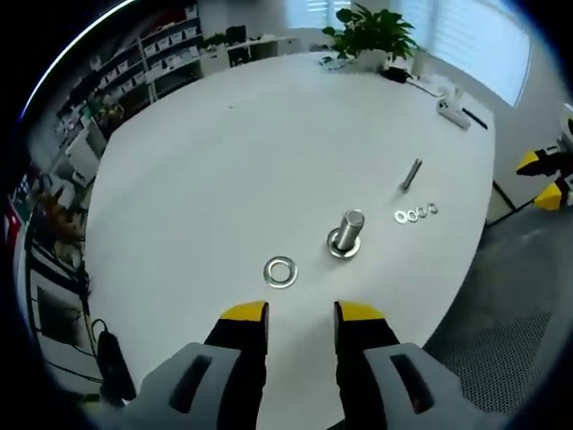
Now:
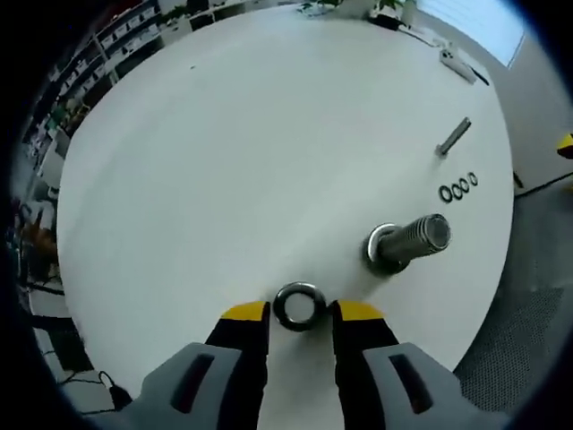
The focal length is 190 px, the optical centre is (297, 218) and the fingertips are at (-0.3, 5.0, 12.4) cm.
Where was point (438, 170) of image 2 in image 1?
[398, 201]
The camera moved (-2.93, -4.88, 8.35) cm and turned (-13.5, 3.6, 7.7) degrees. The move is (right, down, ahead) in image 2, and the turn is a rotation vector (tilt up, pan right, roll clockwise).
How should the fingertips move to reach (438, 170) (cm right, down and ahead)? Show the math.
In image 1: (398, 201)
Lens distortion: too large to triangulate
Depth by eye ≈ 15.6 cm
Right of the camera ≈ 14.9 cm
Down from the camera ≈ -5.1 cm
From the fingertips = (right, down, depth) − fingertips = (14.9, -5.1, 15.6) − (-0.3, 5.0, 12.4) = (15.2, -10.1, 3.2) cm
Between the fingers? no
